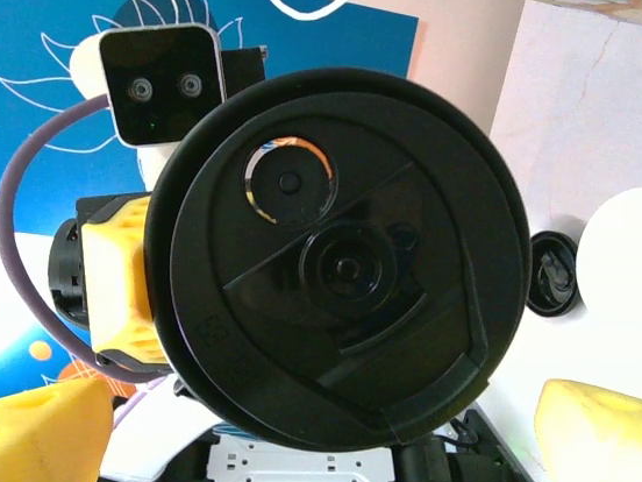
Determine the distance from the round black plastic lid at (x=337, y=261) to the surface at (x=384, y=316). -> Between the round black plastic lid at (x=337, y=261) and the surface at (x=384, y=316), the distance is 16 millimetres.
How far from the camera would you say the round black plastic lid at (x=337, y=261) is? -> The distance between the lens and the round black plastic lid at (x=337, y=261) is 96 millimetres.
Can you see whether the surface at (x=141, y=323) or the surface at (x=591, y=14) is farther from the camera? -> Comparing how far the surface at (x=141, y=323) and the surface at (x=591, y=14) are from the camera, the farther is the surface at (x=591, y=14).
What is the Euclidean distance between the surface at (x=162, y=342) and the surface at (x=591, y=14)? -> A straight line from the surface at (x=162, y=342) to the surface at (x=591, y=14) would be 581 millimetres long.
I want to know how far the surface at (x=23, y=248) is from the camera. -> The image puts the surface at (x=23, y=248) at a depth of 689 millimetres.
Please identify which of the surface at (x=384, y=316) and the surface at (x=168, y=436) is nearest the camera. -> Comparing how far the surface at (x=384, y=316) and the surface at (x=168, y=436) are from the camera, the nearer is the surface at (x=384, y=316).
For this image, determine the depth of the surface at (x=162, y=342). -> The camera is separated from the surface at (x=162, y=342) by 99 millimetres.
Find the depth of the surface at (x=200, y=48). -> The depth at the surface at (x=200, y=48) is 165 millimetres.
